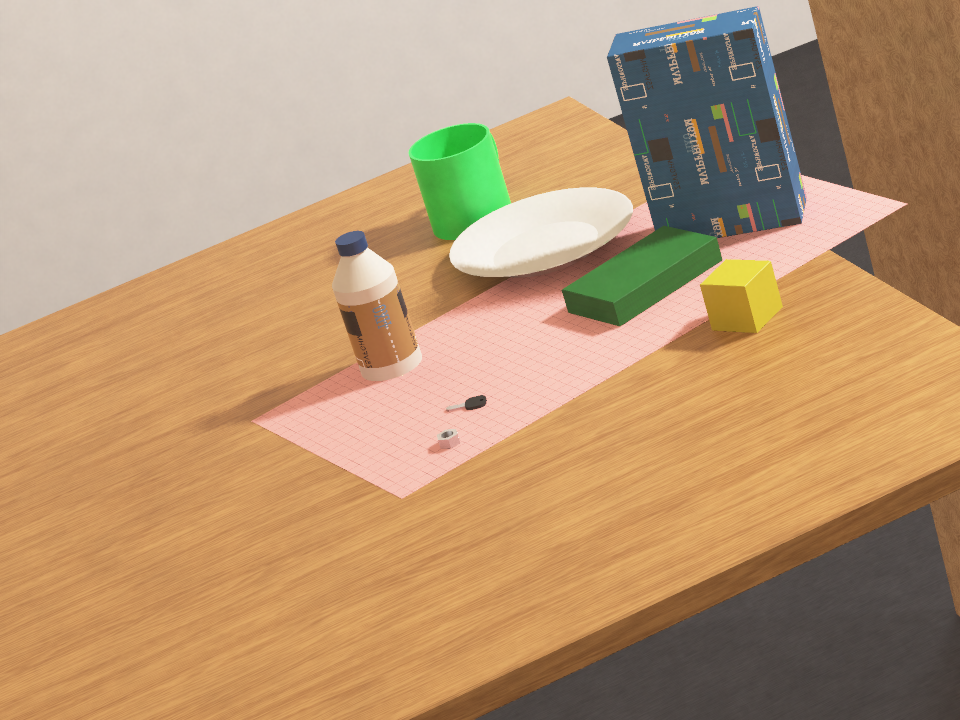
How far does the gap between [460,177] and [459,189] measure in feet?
0.045

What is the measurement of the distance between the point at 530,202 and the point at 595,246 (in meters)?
0.150

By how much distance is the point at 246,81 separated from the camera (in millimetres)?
5525

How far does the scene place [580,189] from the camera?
299.3 centimetres

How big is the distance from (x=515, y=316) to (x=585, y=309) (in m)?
0.089

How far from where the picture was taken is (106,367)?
298.2cm

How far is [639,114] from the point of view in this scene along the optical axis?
109.67 inches

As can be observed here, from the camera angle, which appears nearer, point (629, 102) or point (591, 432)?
point (591, 432)

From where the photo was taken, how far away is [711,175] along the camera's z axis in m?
2.803

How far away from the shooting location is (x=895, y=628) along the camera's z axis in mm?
3806

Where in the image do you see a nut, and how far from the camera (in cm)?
(448, 438), 258.5 cm

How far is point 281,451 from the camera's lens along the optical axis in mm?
2683

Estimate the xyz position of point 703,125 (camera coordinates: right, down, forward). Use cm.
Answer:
(22.4, -23.5, 277.8)

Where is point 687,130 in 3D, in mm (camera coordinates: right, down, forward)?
(209, -231, 2784)

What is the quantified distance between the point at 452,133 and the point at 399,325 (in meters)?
0.387

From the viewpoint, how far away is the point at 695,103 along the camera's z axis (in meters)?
2.768

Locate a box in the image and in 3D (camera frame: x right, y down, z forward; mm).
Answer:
(708, 125), at (229, -235, 2777)

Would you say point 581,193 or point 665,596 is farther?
point 581,193

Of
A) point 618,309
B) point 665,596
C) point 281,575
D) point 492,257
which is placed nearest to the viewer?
point 665,596
